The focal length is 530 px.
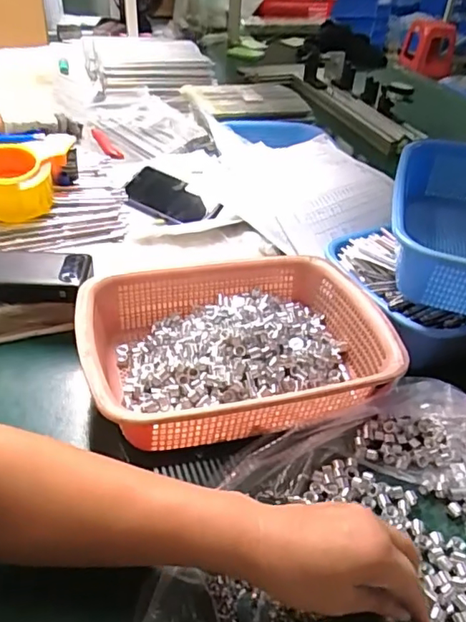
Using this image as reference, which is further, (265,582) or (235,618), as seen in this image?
(235,618)

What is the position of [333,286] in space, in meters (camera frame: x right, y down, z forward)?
(0.113, -0.027, 0.600)

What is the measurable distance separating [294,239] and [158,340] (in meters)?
0.267

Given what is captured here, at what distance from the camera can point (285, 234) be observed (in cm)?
71.5

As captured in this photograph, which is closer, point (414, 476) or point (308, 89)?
point (414, 476)

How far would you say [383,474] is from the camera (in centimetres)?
45.7

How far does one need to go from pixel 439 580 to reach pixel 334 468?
118 millimetres

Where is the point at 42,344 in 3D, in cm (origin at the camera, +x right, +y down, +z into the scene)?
(-21.0, 3.7, 58.1)

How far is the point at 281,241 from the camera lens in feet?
2.381

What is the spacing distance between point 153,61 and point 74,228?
65.1cm

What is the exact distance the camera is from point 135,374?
1.710ft

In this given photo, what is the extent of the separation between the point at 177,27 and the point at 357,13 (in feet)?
3.877

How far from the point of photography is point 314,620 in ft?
1.177

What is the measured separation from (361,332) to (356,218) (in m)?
0.252

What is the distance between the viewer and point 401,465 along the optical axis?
1.531 ft

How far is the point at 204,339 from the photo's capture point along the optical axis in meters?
0.528

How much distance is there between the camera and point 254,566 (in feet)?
1.044

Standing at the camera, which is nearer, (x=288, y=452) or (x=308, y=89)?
(x=288, y=452)

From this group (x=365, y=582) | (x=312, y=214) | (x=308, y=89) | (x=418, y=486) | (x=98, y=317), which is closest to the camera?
(x=365, y=582)

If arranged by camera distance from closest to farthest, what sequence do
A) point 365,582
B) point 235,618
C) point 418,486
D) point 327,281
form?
point 365,582 < point 235,618 < point 418,486 < point 327,281

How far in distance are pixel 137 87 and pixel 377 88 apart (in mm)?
536

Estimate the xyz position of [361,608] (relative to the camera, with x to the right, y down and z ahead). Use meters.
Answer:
(0.083, 0.192, 0.327)

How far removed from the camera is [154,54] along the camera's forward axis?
3.994ft
